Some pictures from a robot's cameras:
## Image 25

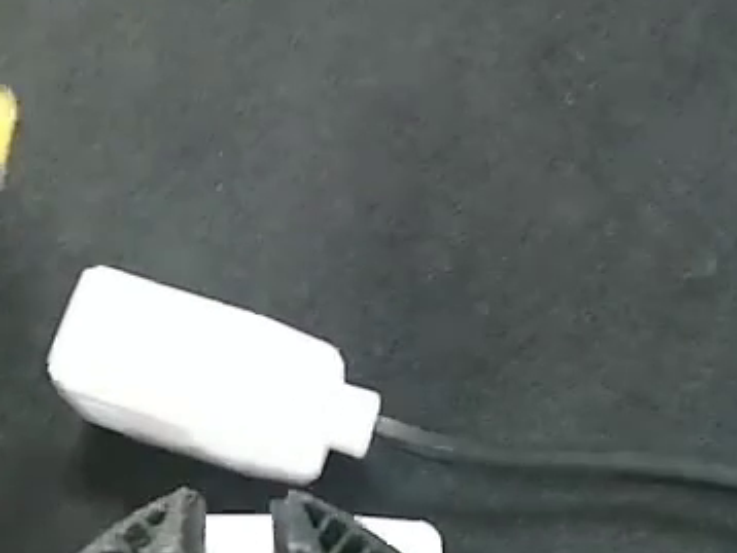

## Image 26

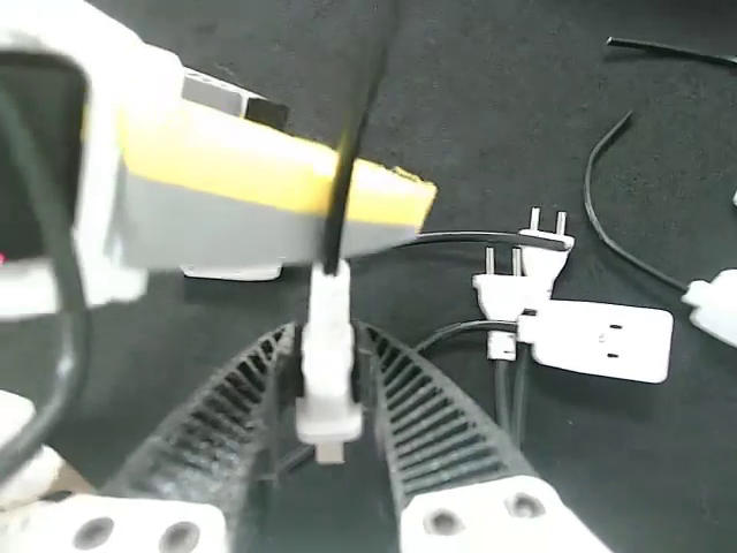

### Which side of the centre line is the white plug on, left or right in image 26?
right

